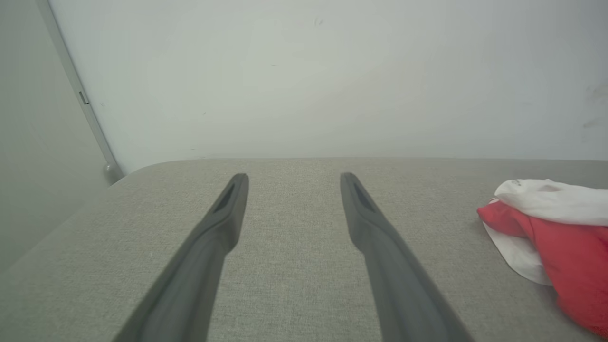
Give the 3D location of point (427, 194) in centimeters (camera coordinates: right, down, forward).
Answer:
(18.2, 4.5, 33.6)

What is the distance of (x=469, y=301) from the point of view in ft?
0.650

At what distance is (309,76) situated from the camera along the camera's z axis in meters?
0.583

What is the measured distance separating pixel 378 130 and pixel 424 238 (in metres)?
0.421

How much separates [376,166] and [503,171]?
0.219 meters

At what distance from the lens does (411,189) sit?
0.348 metres

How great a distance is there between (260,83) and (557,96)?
0.771 metres

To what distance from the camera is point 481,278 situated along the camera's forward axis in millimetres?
216

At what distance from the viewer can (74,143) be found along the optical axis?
0.611m

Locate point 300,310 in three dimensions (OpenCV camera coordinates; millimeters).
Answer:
(-1, 128, 199)

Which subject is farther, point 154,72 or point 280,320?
point 154,72

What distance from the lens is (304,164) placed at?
0.451m

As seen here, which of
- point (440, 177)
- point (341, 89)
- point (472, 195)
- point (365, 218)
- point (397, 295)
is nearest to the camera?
point (397, 295)

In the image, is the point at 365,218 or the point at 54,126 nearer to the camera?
the point at 365,218

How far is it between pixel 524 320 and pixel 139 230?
41.4 cm

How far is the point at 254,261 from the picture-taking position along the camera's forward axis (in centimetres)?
24.3

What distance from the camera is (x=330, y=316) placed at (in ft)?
0.638
